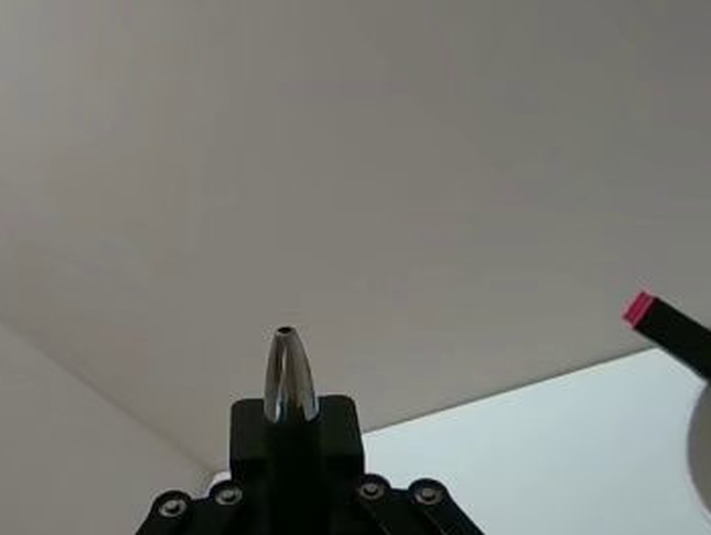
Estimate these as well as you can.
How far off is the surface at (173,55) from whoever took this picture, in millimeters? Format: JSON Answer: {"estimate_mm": 451}
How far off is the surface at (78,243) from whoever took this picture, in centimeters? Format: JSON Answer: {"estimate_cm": 67}
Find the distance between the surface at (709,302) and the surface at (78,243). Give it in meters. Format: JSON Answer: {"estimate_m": 0.48}
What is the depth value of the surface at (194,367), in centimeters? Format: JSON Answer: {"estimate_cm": 78}
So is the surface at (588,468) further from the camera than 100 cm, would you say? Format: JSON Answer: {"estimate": false}
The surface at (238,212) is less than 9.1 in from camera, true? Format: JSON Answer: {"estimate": false}
